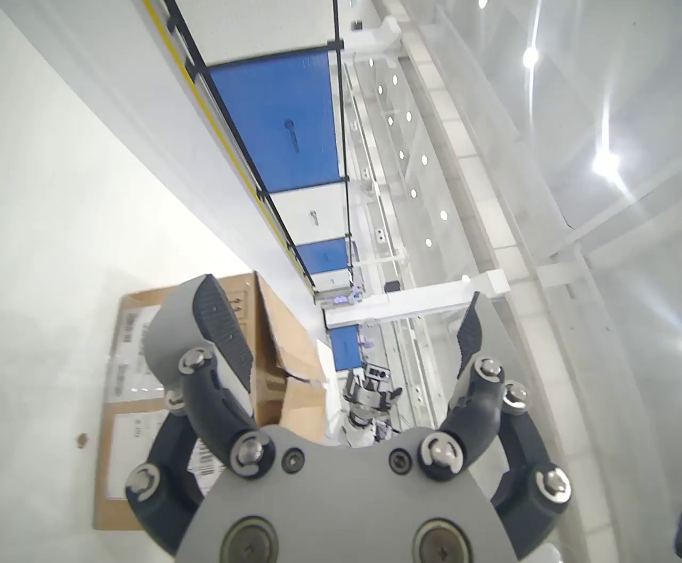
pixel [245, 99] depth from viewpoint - 6.8 feet
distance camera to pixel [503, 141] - 16.1 feet
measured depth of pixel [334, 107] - 7.5 feet
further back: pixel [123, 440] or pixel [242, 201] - Pixel [242, 201]
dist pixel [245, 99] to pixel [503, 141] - 16.4 feet
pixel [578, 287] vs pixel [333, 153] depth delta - 4.8 feet
